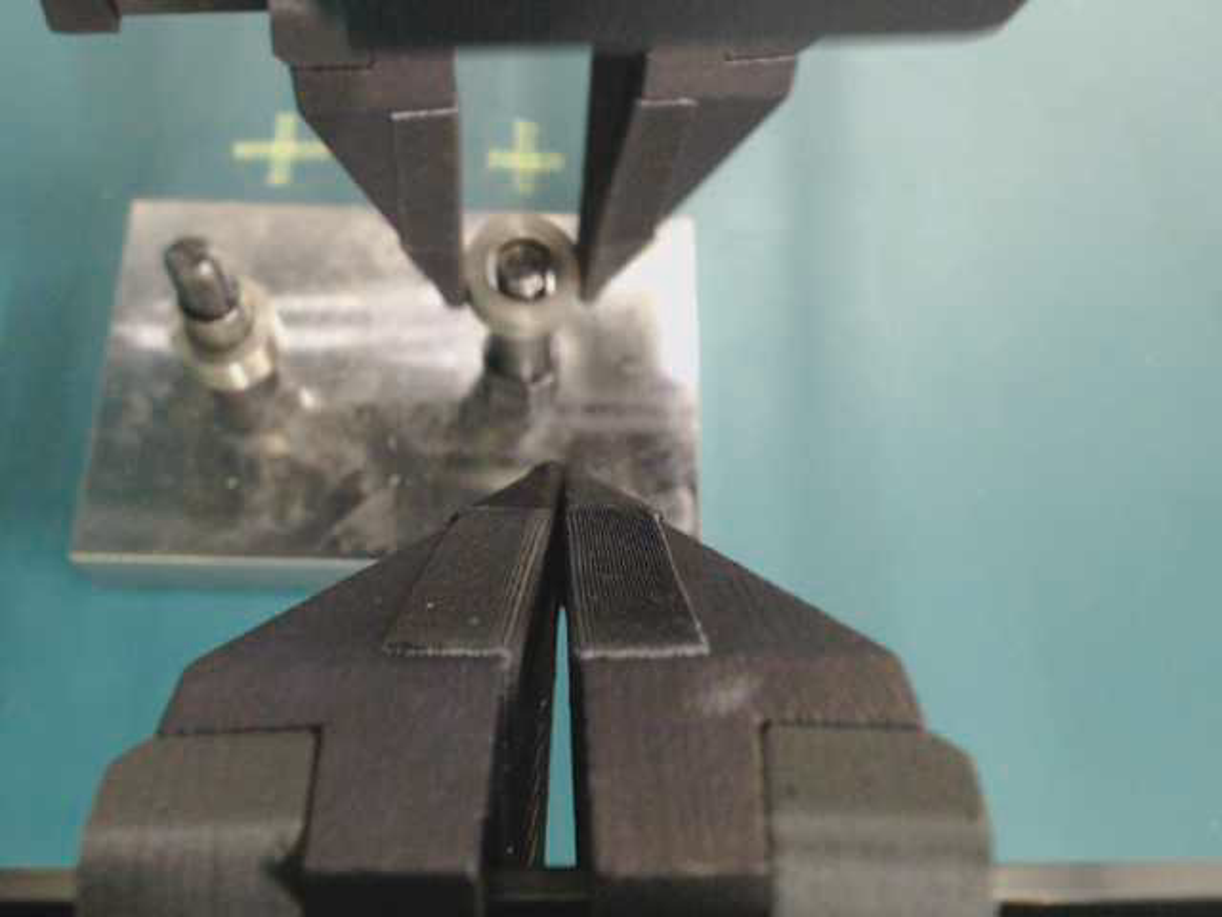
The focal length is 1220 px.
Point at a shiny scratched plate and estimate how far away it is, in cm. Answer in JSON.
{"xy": [384, 434], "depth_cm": 29.9}
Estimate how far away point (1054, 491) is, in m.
0.325
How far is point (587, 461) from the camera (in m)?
0.299
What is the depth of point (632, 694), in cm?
8.1
